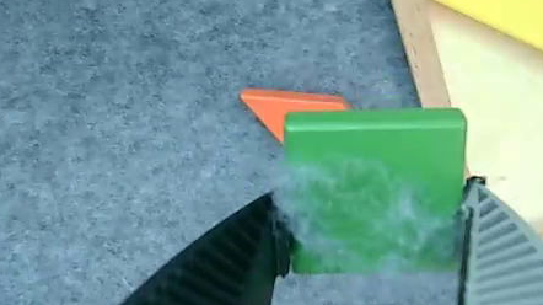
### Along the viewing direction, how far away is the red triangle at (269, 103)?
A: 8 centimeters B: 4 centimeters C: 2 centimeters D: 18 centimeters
D: 18 centimeters

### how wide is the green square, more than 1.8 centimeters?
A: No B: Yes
B: Yes

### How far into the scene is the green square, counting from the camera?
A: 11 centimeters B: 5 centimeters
A: 11 centimeters

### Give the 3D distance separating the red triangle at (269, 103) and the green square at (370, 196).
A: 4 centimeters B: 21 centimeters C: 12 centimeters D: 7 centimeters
D: 7 centimeters

